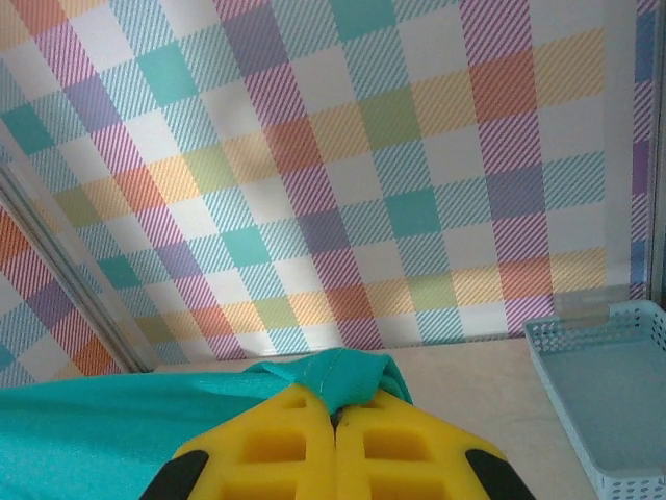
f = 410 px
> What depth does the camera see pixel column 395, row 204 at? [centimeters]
74.1
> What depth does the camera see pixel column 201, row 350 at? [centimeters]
104.6
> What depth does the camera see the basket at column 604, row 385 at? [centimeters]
64.9
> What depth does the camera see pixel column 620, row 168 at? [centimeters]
63.6
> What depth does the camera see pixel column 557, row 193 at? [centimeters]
67.4
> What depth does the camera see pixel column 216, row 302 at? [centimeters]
95.2
